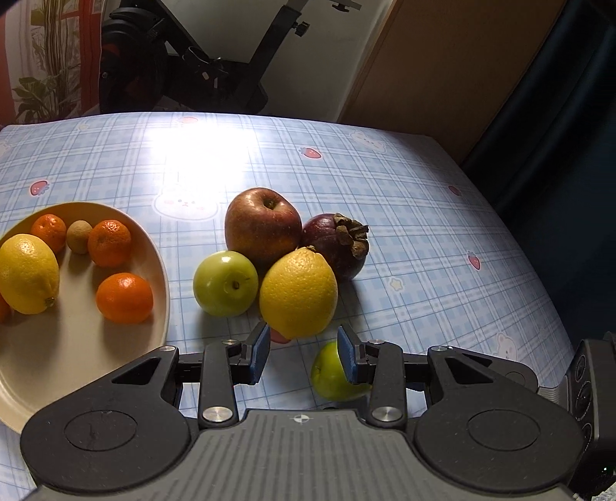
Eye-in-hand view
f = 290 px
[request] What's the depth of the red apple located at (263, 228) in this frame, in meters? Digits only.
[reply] 0.203
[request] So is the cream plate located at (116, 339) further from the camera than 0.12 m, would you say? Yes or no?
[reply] yes
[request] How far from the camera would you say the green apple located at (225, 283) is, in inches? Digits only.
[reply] 7.2
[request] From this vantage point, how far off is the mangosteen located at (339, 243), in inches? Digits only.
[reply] 8.7
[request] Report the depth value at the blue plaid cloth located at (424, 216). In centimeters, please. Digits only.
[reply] 36.8
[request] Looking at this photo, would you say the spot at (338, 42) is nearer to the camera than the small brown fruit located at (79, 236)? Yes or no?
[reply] no
